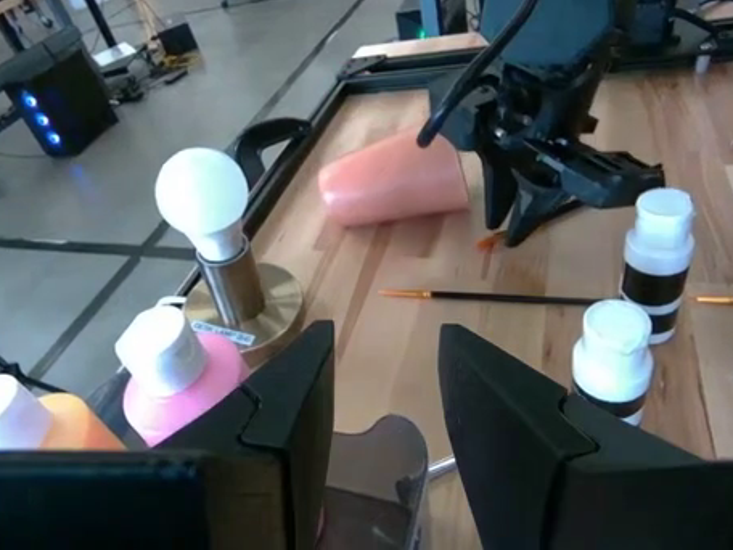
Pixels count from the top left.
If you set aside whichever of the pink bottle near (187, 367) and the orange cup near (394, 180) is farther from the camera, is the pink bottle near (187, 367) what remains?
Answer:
yes
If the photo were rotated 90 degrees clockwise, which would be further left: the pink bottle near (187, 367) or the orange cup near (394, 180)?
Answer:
the pink bottle
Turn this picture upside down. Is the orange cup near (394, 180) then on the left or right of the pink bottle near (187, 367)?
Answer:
left
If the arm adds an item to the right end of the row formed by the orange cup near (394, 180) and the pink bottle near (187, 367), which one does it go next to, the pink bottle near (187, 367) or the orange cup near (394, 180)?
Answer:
the orange cup
